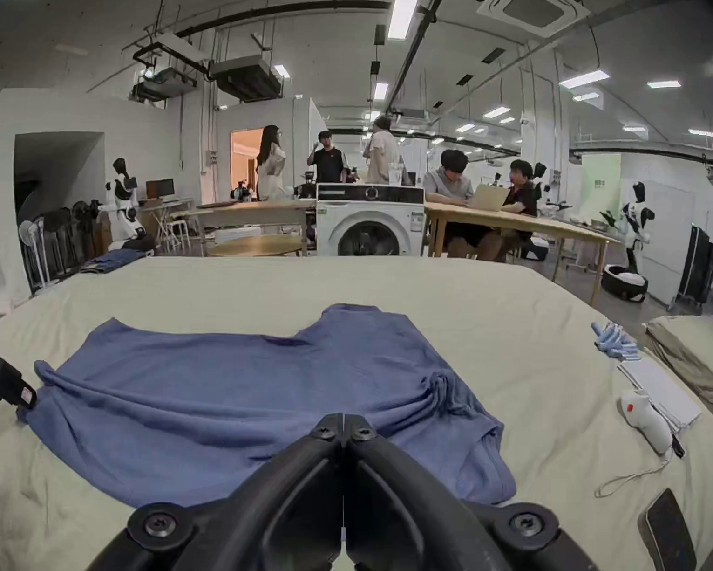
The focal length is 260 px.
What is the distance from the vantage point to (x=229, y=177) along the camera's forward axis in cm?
573.0

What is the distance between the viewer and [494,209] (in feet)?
5.719

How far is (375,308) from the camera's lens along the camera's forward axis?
1.617 ft

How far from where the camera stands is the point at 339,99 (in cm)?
666.0

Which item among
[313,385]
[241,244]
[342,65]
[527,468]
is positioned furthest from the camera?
[342,65]

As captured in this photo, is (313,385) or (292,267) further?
(292,267)

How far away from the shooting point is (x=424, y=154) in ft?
23.522

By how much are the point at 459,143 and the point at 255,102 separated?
5756mm

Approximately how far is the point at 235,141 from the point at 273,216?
5.863 metres

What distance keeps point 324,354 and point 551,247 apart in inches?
190.40

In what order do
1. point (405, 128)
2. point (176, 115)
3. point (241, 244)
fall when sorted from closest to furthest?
point (241, 244) → point (176, 115) → point (405, 128)

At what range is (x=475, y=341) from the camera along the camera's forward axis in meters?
0.446

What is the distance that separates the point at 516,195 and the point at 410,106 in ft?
22.241

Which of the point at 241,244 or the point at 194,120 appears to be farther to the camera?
the point at 194,120

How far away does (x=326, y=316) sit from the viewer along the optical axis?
43.5 cm

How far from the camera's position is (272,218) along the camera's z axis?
59.79 inches

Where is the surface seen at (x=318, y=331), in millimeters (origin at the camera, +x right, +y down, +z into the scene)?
(-58, 71, 399)

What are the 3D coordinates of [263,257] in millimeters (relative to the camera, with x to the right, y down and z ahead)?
(-351, -107, 958)

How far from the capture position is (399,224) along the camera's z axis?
55.53 inches

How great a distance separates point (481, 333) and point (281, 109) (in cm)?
673.4

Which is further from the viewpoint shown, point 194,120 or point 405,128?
point 405,128

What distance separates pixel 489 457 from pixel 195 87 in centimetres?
708.4

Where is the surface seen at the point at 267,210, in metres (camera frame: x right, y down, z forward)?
(-0.519, -0.445, 1.468)
